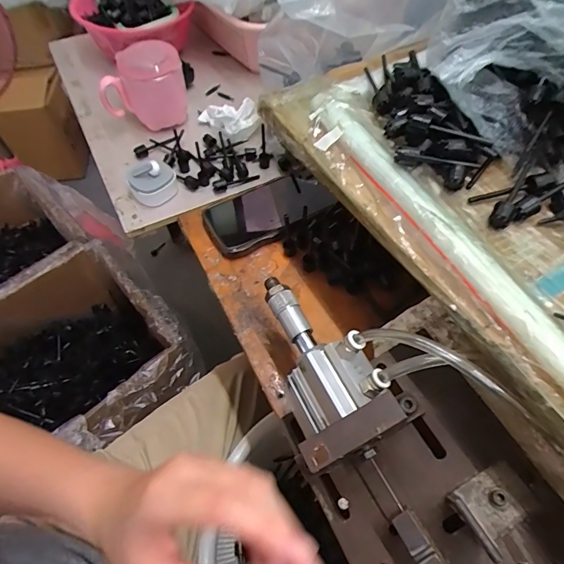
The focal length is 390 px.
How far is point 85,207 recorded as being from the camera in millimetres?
1008

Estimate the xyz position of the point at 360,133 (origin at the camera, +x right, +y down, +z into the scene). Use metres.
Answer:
(0.064, -0.121, 0.319)

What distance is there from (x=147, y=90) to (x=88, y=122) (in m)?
0.14

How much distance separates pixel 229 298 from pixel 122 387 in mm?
324

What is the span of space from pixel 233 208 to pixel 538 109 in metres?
0.33

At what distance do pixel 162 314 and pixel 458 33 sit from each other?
577 millimetres

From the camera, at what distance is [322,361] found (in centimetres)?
28.5

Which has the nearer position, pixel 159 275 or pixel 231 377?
pixel 231 377

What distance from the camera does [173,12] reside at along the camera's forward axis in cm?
59.0

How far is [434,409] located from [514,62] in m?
0.27

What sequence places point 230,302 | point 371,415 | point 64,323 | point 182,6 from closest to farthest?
point 371,415
point 230,302
point 182,6
point 64,323

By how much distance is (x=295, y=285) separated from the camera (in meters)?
0.42

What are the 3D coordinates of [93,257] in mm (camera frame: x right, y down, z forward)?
(-379, -49, 786)

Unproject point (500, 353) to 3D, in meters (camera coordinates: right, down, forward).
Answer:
(0.131, 0.043, 0.235)

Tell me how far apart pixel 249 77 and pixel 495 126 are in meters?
0.44

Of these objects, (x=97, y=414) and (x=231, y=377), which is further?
(x=97, y=414)

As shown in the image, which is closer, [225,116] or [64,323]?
[225,116]

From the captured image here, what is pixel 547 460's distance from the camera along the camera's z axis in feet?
0.93

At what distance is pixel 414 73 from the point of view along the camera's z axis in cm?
34.2

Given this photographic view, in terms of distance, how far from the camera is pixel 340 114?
33.2 centimetres

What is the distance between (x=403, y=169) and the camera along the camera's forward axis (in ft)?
0.97

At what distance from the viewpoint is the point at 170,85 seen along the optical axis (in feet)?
1.69

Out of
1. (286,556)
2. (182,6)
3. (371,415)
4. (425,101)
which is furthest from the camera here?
(182,6)
